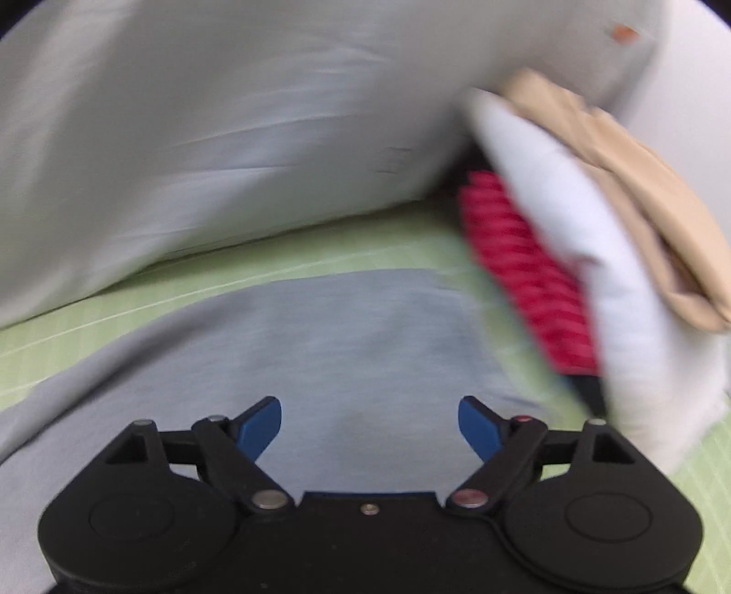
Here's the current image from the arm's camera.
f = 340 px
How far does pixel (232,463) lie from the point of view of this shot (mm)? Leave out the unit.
66
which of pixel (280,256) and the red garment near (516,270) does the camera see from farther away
pixel (280,256)
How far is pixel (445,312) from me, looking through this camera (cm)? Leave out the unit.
26.8
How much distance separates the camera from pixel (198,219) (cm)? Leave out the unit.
22.6
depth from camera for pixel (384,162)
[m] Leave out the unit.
0.265
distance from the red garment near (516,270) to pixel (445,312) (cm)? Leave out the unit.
6.7
